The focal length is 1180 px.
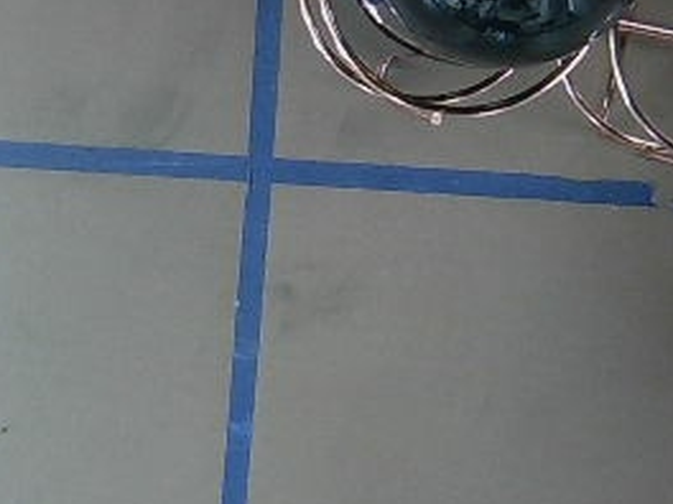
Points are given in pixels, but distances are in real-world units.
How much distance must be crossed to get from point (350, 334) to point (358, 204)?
5.2 cm

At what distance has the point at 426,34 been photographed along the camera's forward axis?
29.6 centimetres

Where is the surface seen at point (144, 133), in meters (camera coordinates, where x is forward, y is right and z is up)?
(0.444, -0.073, 0.045)

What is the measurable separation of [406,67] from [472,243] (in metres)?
0.073

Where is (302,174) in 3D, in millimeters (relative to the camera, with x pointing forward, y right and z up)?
(452, -13, 30)

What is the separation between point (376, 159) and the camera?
17.86 inches

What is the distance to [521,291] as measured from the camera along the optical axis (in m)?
0.469

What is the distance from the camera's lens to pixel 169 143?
1.460ft

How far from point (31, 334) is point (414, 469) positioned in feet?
0.529

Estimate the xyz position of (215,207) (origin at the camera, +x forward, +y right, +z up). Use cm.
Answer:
(45.1, -4.7, 1.7)

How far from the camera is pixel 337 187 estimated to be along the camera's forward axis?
0.454 metres

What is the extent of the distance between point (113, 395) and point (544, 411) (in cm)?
17.1

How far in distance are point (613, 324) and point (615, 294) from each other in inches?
0.49

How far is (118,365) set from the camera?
18.10 inches

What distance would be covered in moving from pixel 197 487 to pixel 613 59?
230 mm

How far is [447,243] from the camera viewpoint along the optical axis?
46.2 cm

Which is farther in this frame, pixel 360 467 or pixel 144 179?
pixel 360 467

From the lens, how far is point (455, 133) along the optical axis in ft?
1.491

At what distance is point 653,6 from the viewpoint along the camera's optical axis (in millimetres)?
452

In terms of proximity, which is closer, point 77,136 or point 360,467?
point 77,136

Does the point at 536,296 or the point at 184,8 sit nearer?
the point at 184,8
